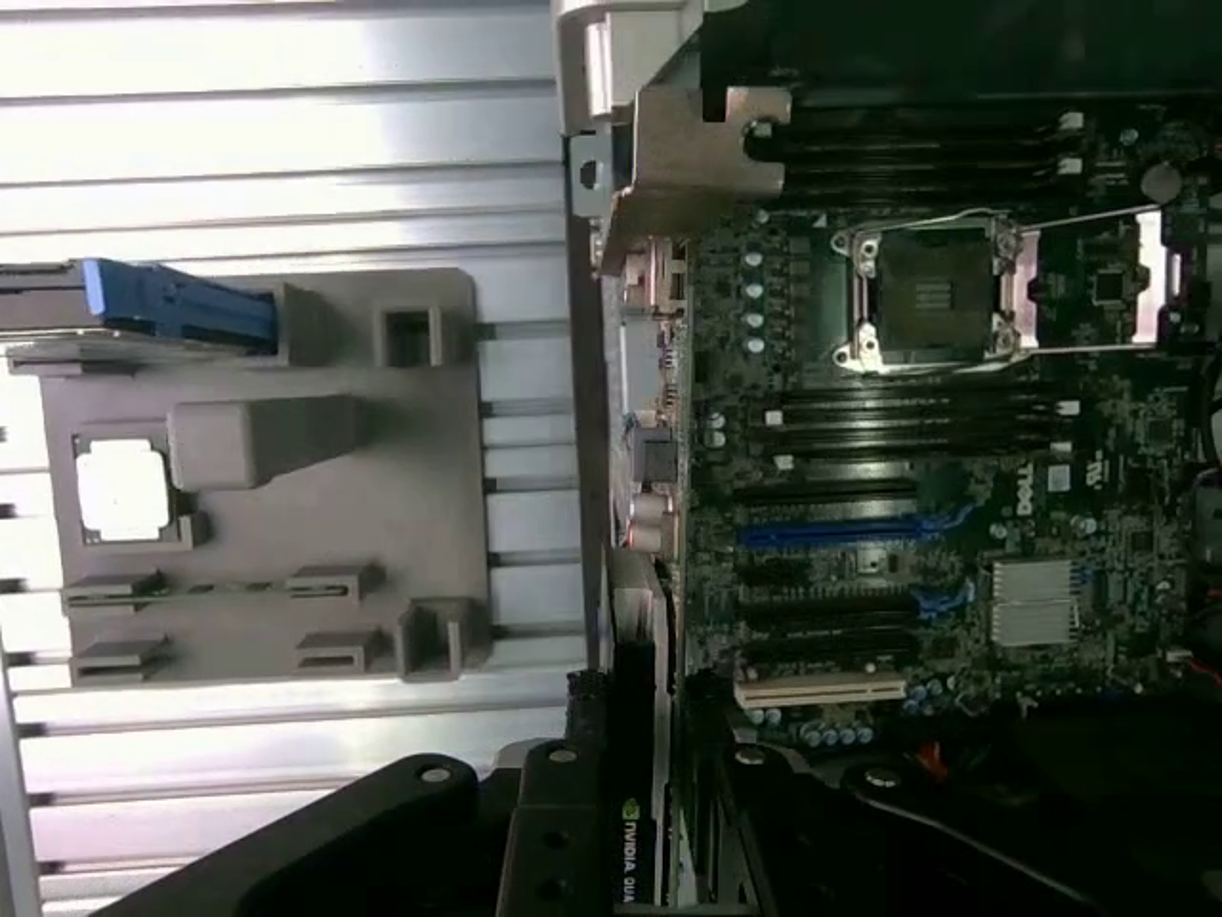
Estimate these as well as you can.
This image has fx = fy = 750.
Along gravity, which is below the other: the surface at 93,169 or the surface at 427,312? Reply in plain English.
The surface at 93,169 is lower.
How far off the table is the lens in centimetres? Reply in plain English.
It's 39.2 centimeters up.
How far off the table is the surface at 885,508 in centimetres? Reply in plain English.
Its height is 1.7 centimeters.
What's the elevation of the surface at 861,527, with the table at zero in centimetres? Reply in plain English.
Its height is 1.8 centimeters.
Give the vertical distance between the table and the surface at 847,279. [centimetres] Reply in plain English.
Its height is 1.7 centimeters.
